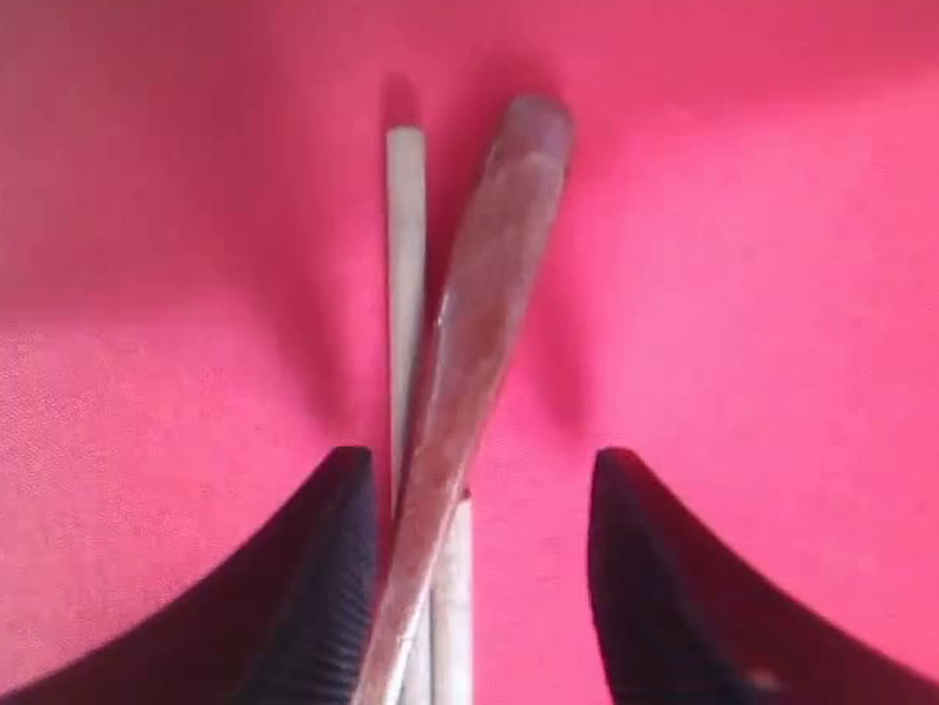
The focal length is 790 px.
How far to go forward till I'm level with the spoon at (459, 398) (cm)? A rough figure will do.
Around 1 cm forward.
